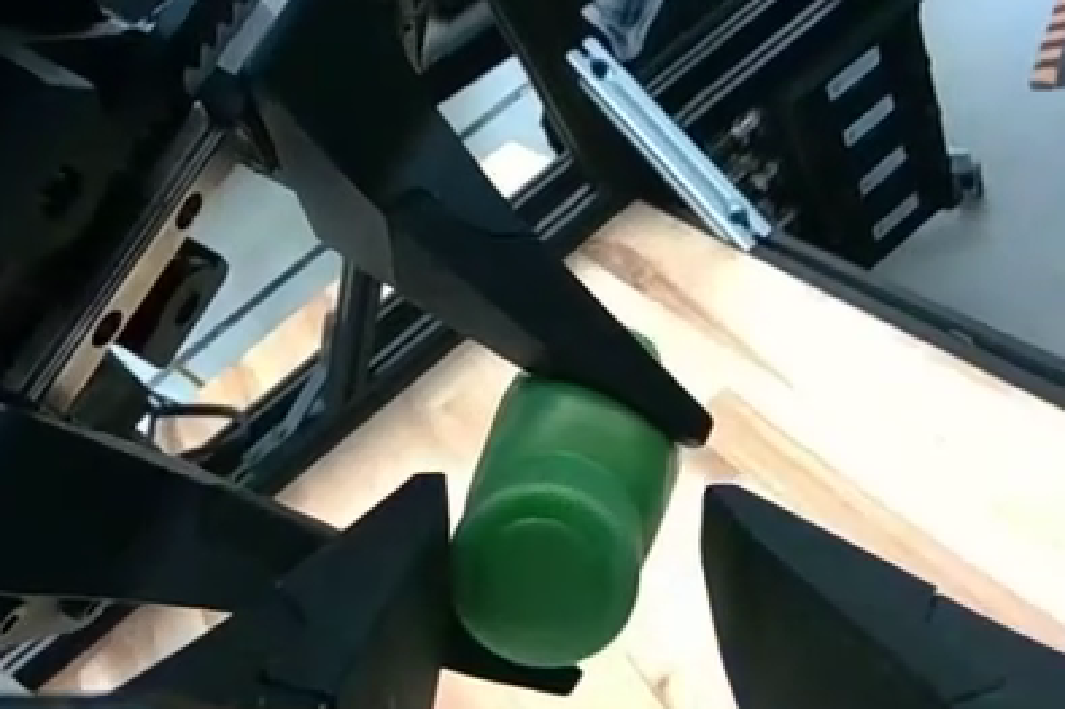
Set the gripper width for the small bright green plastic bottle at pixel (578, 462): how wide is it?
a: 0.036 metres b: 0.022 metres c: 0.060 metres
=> b
